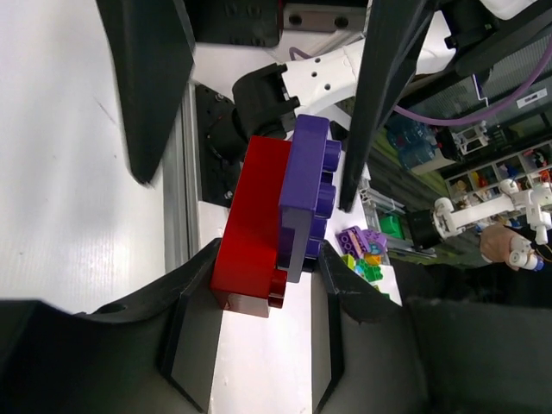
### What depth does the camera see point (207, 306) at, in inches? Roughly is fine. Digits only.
4

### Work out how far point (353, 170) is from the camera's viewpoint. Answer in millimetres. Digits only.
109

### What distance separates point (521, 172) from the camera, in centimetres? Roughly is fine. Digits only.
602

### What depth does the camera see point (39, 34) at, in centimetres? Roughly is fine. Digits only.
36

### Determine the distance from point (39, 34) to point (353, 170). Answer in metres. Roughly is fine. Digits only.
0.41

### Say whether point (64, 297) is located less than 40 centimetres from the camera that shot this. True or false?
true

